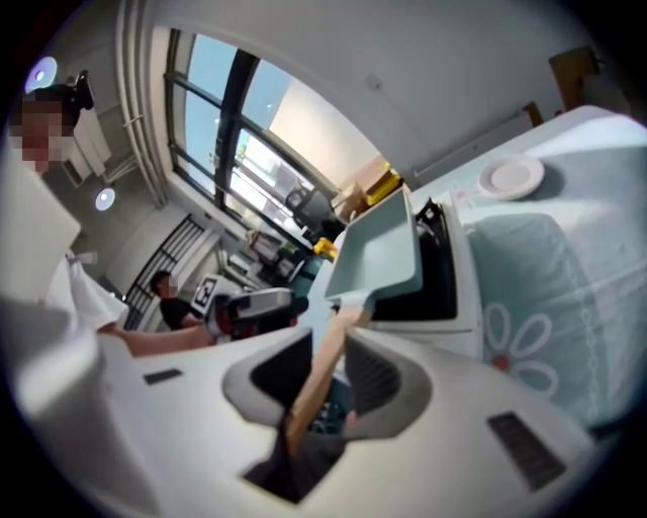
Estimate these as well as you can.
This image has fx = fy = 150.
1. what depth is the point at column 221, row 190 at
2888mm
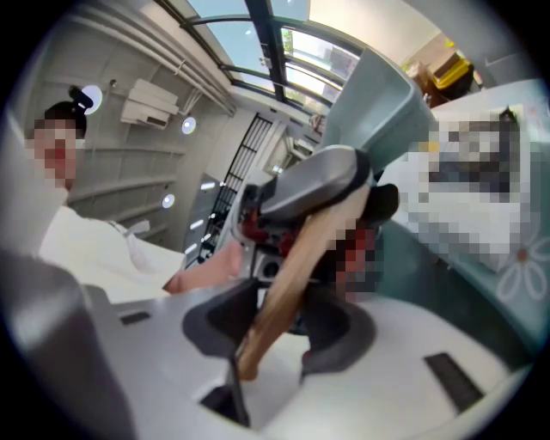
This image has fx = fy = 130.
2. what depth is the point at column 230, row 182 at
5186mm
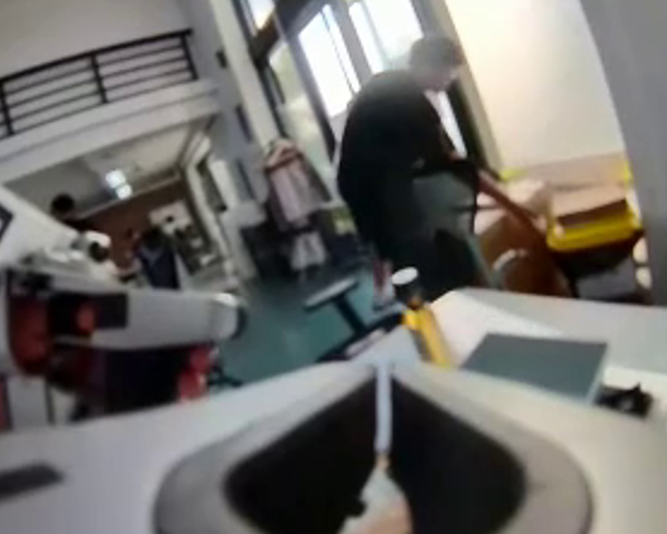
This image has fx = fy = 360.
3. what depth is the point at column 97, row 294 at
173mm
